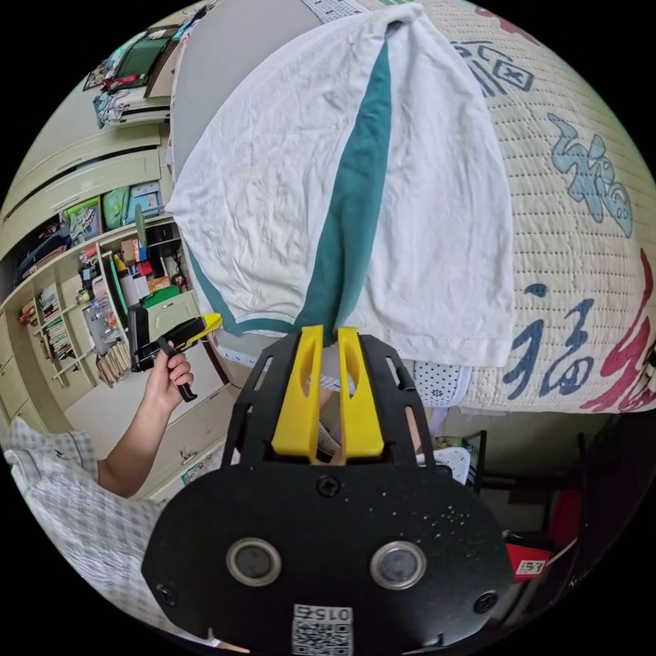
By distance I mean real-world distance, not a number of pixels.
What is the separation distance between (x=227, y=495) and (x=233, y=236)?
312 mm

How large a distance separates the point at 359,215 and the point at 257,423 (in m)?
0.157

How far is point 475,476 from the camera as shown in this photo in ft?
1.948

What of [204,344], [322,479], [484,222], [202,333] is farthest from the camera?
[204,344]

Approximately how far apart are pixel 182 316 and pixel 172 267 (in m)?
0.819

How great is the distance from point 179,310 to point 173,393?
2062 mm

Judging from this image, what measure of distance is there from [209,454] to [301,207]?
2.382 meters

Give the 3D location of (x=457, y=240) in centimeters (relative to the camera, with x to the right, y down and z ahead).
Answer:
(9.7, -6.7, 12.3)

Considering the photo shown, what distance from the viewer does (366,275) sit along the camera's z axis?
17.0 cm

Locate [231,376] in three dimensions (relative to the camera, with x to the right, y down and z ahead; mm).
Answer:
(-1386, 686, 2626)

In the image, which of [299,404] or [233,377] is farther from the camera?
[233,377]

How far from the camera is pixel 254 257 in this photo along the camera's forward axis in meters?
0.253

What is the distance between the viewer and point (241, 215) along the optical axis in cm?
23.6

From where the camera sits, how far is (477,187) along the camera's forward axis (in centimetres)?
9.9

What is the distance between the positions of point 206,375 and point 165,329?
1.114m

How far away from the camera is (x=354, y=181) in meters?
0.137

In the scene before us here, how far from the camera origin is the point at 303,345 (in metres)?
0.102

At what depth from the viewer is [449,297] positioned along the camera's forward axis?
143 mm

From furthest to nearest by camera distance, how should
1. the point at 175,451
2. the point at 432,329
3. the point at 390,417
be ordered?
the point at 175,451, the point at 432,329, the point at 390,417

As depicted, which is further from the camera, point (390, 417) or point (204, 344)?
point (204, 344)

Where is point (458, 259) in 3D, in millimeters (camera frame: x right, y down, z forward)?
(99, -53, 129)

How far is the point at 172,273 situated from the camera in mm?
2106

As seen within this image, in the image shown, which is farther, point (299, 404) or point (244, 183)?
point (244, 183)
